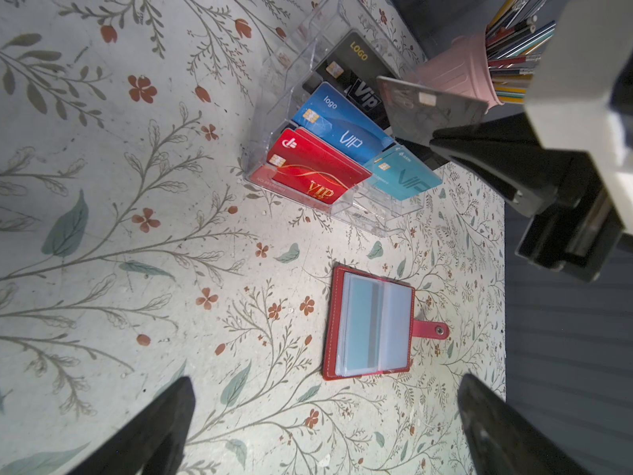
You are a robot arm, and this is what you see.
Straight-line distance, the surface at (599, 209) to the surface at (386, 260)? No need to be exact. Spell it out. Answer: Twenty-three centimetres
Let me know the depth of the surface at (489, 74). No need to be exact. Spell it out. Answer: Thirty-two centimetres
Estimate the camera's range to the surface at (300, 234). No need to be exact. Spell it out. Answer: Twenty-five centimetres
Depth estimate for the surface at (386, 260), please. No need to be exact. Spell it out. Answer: Thirty-four centimetres
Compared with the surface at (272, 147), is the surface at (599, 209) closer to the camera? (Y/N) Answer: Y
